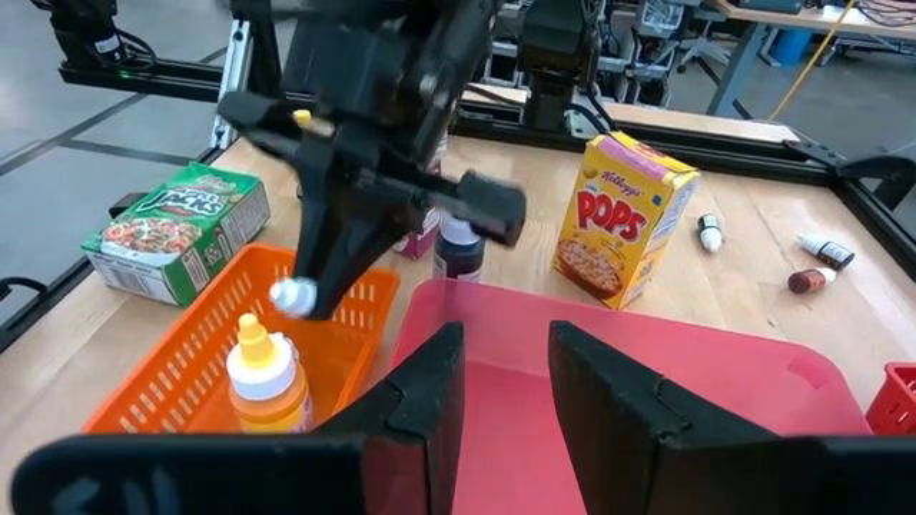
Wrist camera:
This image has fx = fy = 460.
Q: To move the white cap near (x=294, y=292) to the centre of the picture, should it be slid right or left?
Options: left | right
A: right
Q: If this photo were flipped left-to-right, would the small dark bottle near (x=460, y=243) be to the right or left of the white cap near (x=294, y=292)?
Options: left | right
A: left
